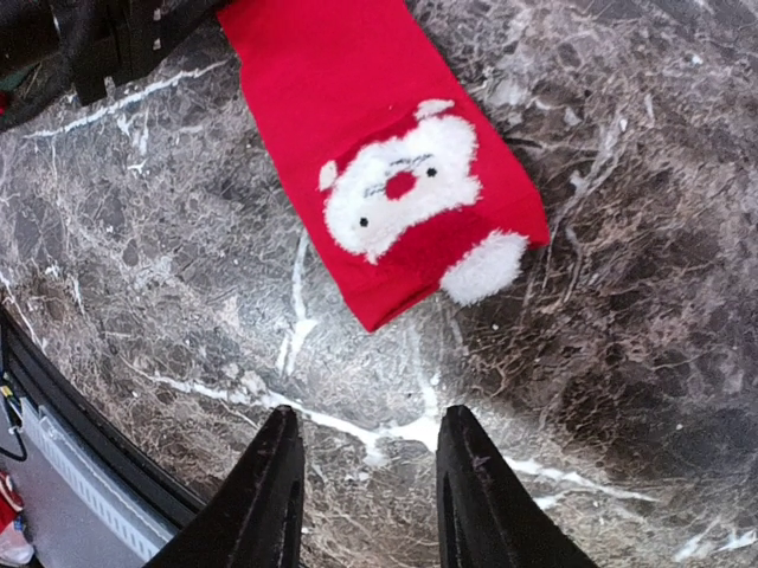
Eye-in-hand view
What lateral offset do the fingertips have to make up to be aligned with the red fabric at (338, 71) in mm?

Left: 14 mm.

How far should I advance the hand so its fingertips are level with the red fabric at (338, 71)?
[A] 116 mm
[B] 216 mm

A

